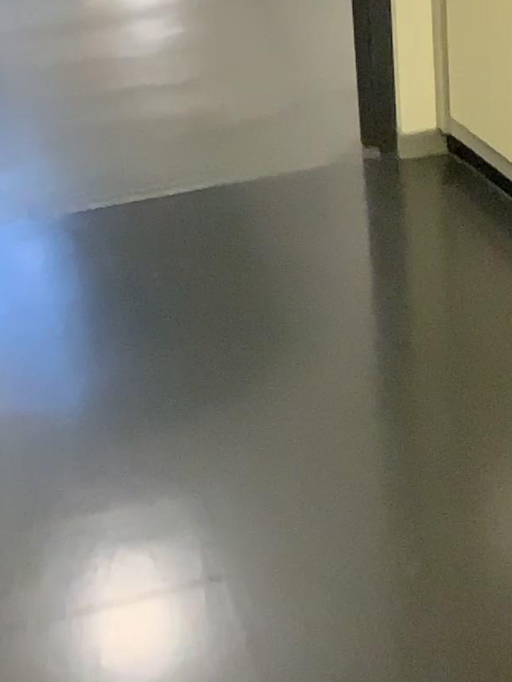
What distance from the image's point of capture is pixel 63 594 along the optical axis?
95.2 inches

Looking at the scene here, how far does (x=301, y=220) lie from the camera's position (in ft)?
12.6

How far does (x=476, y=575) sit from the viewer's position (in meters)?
2.35

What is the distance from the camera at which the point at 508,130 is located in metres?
3.63

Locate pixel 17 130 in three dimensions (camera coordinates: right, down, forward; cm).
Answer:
(-85, -75, 485)

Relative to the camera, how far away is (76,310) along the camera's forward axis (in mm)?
3446

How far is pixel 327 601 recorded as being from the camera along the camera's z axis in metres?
2.33

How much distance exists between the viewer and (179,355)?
125 inches

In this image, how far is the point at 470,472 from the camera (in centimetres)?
263

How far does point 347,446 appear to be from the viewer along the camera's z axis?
9.03 feet
